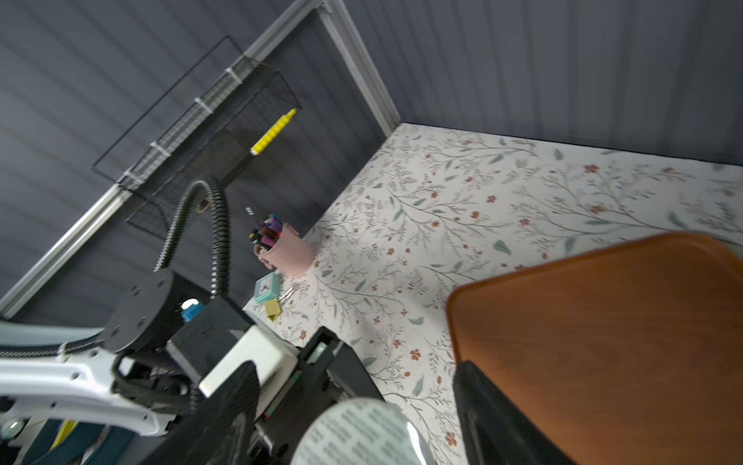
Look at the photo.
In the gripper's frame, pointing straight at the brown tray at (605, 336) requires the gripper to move down.
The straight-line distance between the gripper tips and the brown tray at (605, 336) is 35 cm.
